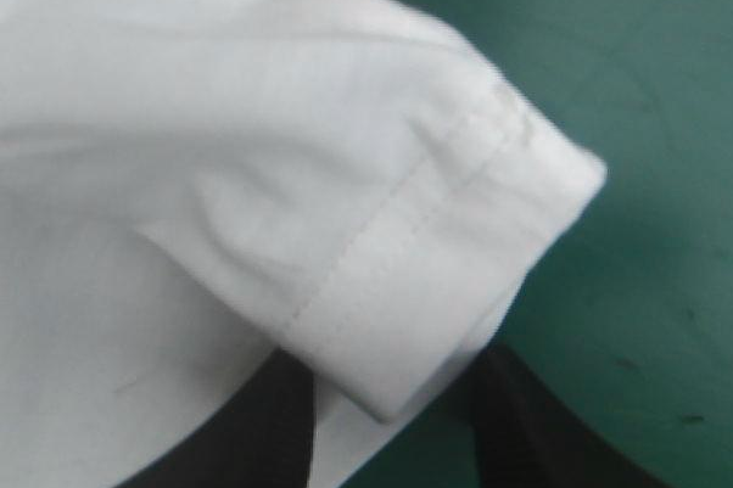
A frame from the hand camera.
The distance from the gripper fingertips to the fabric at pixel (247, 168) is what?
roughly 58 millimeters
As seen by the hand camera, should the hand move up or down to line up on the sleeve at pixel (309, 141)?
Move the hand up.
How far apart sideways are the gripper tips and the sleeve at pixel (309, 141), and in what direction?
12 millimeters left or so.
